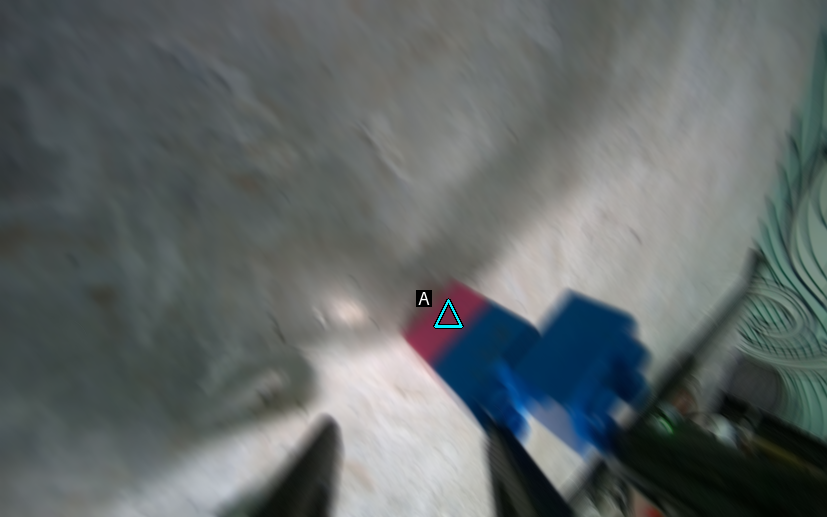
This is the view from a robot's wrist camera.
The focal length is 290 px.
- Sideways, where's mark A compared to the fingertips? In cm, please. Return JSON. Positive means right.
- {"right_cm": 1.5}
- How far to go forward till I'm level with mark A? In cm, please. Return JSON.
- {"answer_cm": 3.0}
